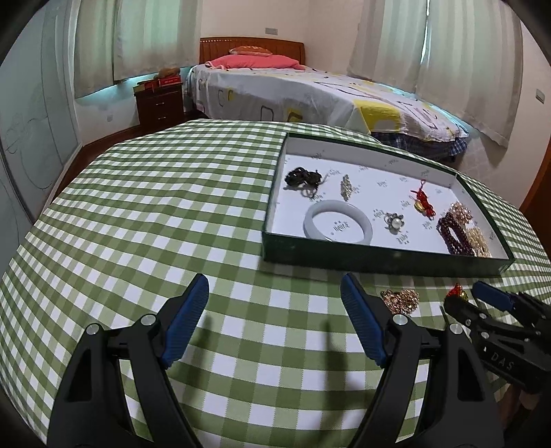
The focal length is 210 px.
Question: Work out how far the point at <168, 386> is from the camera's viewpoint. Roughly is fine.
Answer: Around 4 cm

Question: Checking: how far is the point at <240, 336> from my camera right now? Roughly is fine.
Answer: Around 12 cm

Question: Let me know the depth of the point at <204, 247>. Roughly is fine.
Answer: Around 17 cm

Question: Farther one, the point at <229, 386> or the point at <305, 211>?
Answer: The point at <305, 211>

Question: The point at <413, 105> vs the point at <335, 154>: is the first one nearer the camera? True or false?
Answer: False

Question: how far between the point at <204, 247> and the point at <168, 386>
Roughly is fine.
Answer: Around 14 cm

